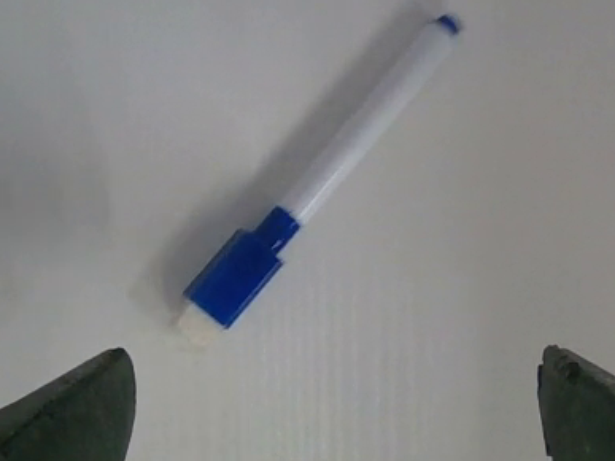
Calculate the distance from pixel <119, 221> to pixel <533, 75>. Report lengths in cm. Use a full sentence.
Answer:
A straight line from pixel <119, 221> to pixel <533, 75> would be 12.4 cm long.
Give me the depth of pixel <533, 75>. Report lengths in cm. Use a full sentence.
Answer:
Seen from the camera, pixel <533, 75> lies at a depth of 20.0 cm.
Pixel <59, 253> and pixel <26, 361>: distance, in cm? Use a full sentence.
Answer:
The vector from pixel <59, 253> to pixel <26, 361> has a length of 2.7 cm.
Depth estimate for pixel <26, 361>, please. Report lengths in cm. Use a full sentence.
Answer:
The picture puts pixel <26, 361> at a depth of 16.3 cm.
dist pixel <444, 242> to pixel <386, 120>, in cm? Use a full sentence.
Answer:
Taking depth into account, pixel <444, 242> and pixel <386, 120> are 4.0 cm apart.
